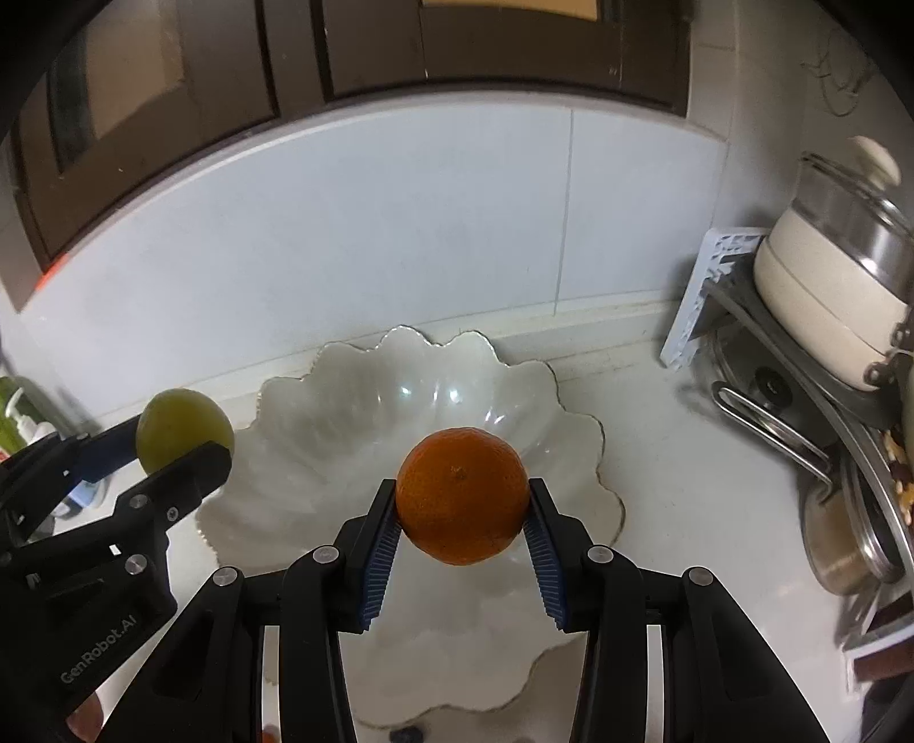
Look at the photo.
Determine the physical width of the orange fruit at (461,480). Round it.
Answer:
4 cm
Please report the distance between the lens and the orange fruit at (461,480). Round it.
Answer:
10 cm
